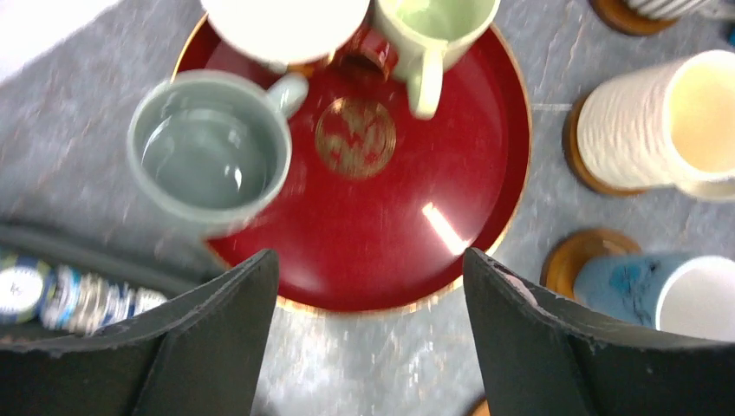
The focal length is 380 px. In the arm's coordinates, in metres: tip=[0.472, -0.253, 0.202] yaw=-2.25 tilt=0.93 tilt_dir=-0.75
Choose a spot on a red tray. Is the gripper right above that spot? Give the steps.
Red tray: at (381, 225)
Going straight down, the gripper lands at: (353, 239)
Error right in the image ≈ 0.025 m
Error up in the image ≈ 0.012 m
Image right, in the arm's axes = (cos(yaw), sin(yaw)) = (cos(-2.25), sin(-2.25)) = (-0.628, -0.778)
Image up, in the arm's axes = (-sin(yaw), cos(yaw)) = (0.778, -0.628)
Move = error right × image right + error up × image up = 0.025 × (-0.628, -0.778) + 0.012 × (0.778, -0.628) = (-0.006, -0.027) m
Target = tip + move = (0.472, -0.253) + (-0.006, -0.027) = (0.466, -0.280) m
Distance to move = √((-0.006)² + (-0.027)²) = 0.028 m
Lined up (within 0.02 m)? 0.028 ≥ 0.02, so no
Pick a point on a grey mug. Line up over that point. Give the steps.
Grey mug: at (208, 147)
Going straight down, the gripper lands at: (353, 239)
Error right in the image ≈ -0.109 m
Error up in the image ≈ 0.071 m
Image right, in the arm's axes = (cos(yaw), sin(yaw)) = (cos(-2.25), sin(-2.25)) = (-0.628, -0.778)
Image up, in the arm's axes = (-sin(yaw), cos(yaw)) = (0.778, -0.628)
Move = error right × image right + error up × image up = -0.109 × (-0.628, -0.778) + 0.071 × (0.778, -0.628) = (0.124, 0.040) m
Target = tip + move = (0.472, -0.253) + (0.124, 0.040) = (0.596, -0.213) m
Distance to move = √(0.124² + 0.040²) = 0.130 m
Lined up before moving (within 0.02 m)? 0.130 ≥ 0.02, so no
